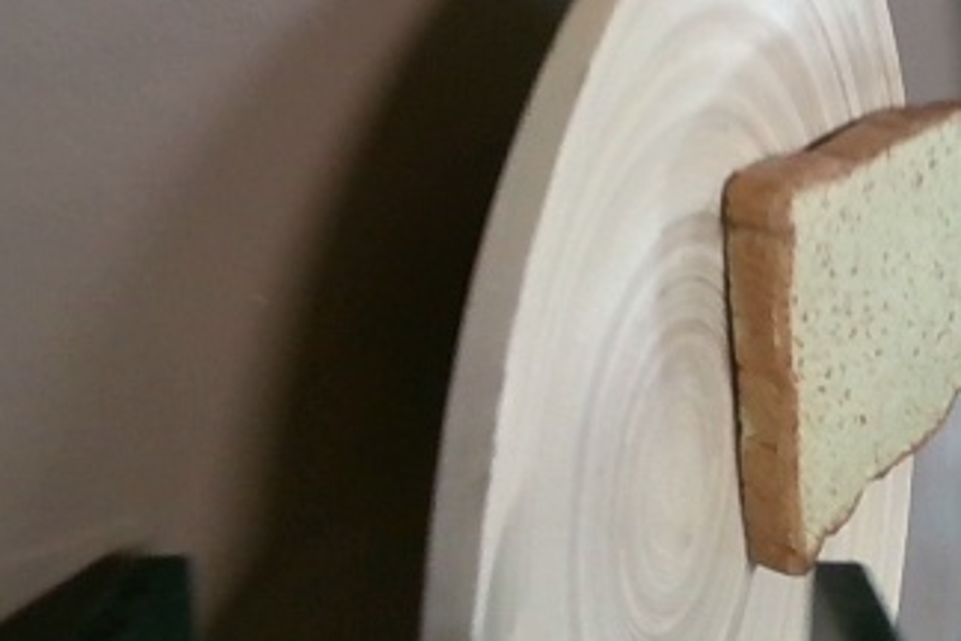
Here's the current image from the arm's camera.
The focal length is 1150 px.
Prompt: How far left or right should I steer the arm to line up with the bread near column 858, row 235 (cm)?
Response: 8.3 centimetres to the right

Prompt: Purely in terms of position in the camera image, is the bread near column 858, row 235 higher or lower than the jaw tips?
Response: higher

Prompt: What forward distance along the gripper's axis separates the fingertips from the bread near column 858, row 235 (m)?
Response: 0.136 metres

